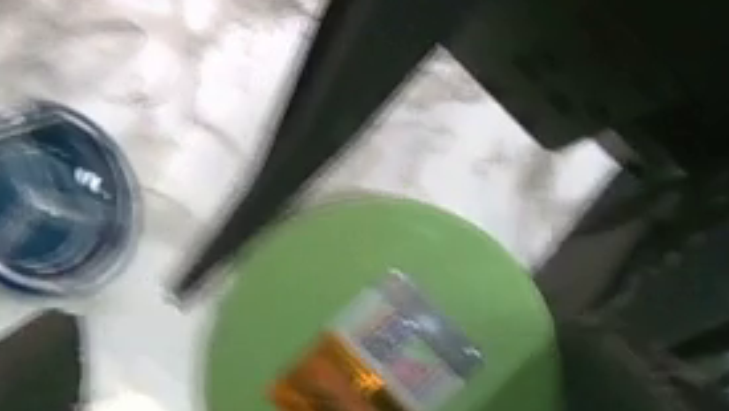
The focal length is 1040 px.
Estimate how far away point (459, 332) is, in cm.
14.1
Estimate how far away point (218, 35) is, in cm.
47.0
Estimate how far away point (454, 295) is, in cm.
14.1
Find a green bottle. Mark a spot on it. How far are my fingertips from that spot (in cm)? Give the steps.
Where the fingertips would meet: at (323, 332), depth ~ 14.9 cm
Green bottle: at (380, 380), depth ~ 14.0 cm
Ahead = object depth - fingertip depth = 14.0 - 14.9 = -0.9 cm
Right of the fingertips ~ 0.8 cm
Down from the fingertips ~ 0.5 cm
Straight-line distance = sqrt(ahead**2 + right**2 + down**2) = sqrt((-0.9)**2 + 0.8**2 + 0.5**2) = 1.3 cm
